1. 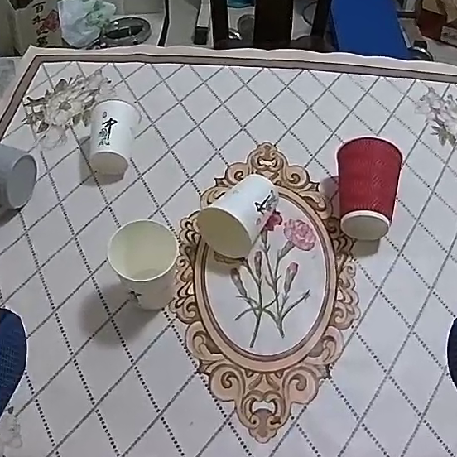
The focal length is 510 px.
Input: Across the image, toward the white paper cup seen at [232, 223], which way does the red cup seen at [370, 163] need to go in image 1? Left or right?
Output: left
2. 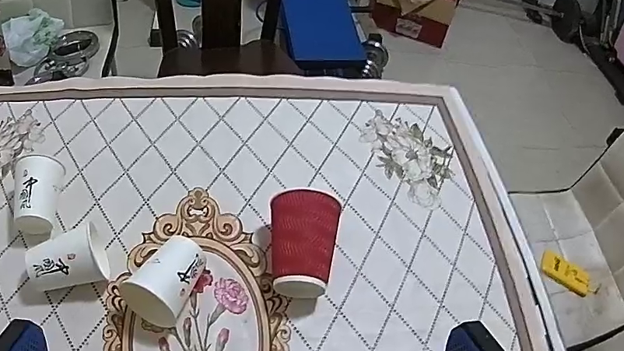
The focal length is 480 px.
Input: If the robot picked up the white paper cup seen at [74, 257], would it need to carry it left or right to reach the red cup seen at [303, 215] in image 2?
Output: right
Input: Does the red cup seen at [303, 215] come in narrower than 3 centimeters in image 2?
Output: no
